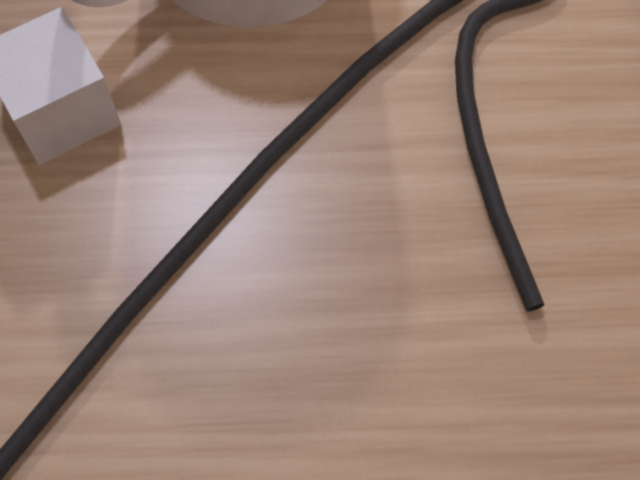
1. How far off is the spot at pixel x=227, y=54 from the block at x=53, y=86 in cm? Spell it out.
six centimetres
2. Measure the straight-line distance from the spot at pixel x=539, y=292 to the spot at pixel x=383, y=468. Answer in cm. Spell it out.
seven centimetres
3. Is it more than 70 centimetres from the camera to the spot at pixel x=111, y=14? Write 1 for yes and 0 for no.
0
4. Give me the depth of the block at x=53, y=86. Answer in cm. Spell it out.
thirty centimetres
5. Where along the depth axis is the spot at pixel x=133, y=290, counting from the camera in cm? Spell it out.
thirty centimetres
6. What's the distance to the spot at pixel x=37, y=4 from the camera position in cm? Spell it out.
thirty-four centimetres
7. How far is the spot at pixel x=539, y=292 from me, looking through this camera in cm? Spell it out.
thirty centimetres
